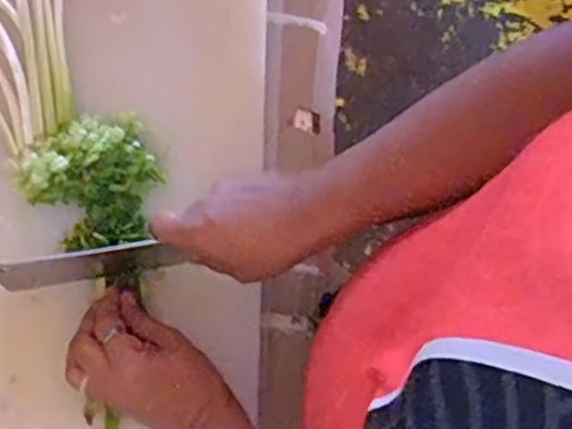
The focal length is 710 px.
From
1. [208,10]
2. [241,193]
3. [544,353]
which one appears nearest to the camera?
[544,353]

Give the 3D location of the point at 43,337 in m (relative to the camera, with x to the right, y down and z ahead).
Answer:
(-0.197, 0.100, 0.568)

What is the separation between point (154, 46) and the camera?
632mm

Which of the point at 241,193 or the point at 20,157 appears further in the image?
the point at 20,157

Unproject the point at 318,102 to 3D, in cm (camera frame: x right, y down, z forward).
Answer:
(2.9, -10.7, 67.7)

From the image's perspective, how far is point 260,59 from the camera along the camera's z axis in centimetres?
66.1

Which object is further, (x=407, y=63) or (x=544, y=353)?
(x=407, y=63)

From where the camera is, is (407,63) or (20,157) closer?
(20,157)

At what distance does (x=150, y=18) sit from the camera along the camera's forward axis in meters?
0.637

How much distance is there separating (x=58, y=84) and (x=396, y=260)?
1.153ft

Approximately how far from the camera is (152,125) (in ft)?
2.036

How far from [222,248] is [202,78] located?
20.0 centimetres

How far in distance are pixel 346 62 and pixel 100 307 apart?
1121mm

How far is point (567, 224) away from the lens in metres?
0.265

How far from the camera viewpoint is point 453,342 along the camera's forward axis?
28.9 centimetres

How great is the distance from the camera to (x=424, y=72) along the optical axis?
1.591m

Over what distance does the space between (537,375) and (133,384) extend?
328 millimetres

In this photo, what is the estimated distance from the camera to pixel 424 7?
1.592 metres

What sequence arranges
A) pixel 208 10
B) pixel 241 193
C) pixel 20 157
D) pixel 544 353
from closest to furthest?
pixel 544 353, pixel 241 193, pixel 20 157, pixel 208 10

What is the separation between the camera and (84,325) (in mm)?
542

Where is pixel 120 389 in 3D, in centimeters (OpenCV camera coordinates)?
(-12.0, 12.5, 51.6)

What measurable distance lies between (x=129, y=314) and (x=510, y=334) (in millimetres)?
345

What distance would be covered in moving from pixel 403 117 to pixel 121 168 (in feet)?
0.820
